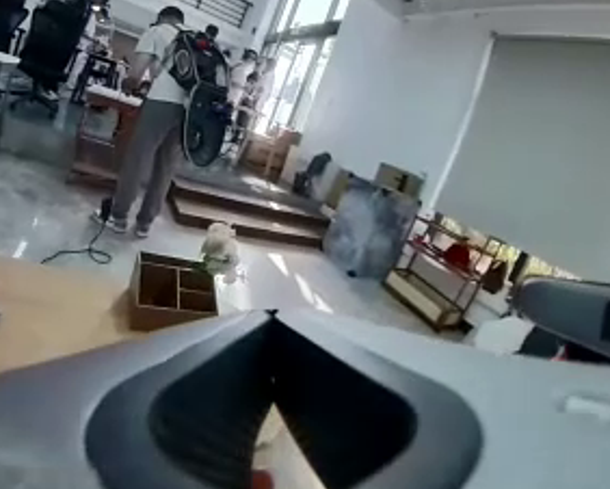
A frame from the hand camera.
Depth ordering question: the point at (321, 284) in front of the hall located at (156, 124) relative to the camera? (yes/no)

no

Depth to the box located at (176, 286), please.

75.5 centimetres

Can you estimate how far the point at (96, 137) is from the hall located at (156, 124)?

110.3 centimetres

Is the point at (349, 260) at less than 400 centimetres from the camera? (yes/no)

yes

